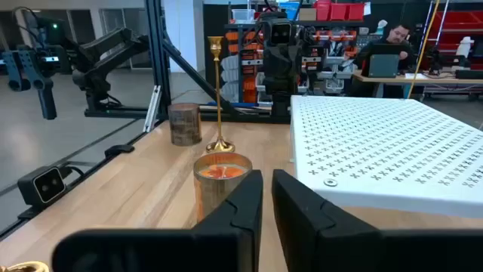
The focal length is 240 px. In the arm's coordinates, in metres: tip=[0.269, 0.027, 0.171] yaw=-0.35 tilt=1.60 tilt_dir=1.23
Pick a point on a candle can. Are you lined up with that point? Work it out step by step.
Candle can: pixel (222, 168)
Spot straight below the gripper: (263, 257)
Gap right in the picture ≈ -0.038 m
Gap up in the picture ≈ 0.179 m
Picture right, in the arm's axes = (cos(yaw), sin(yaw)) = (cos(-0.35), sin(-0.35)) = (0.939, -0.343)
Picture up, in the arm's axes = (-sin(yaw), cos(yaw)) = (0.343, 0.939)
Move = gap right · picture right + gap up · picture up = -0.038 · (0.939, -0.343) + 0.179 · (0.343, 0.939) = (0.026, 0.181) m
Goal = tip + move = (0.269, 0.027) + (0.026, 0.181) = (0.295, 0.208) m
Distance to move = √(0.026² + 0.181²) = 0.183 m
Lined up (within 0.02 m)? 0.183 ≥ 0.02, so no
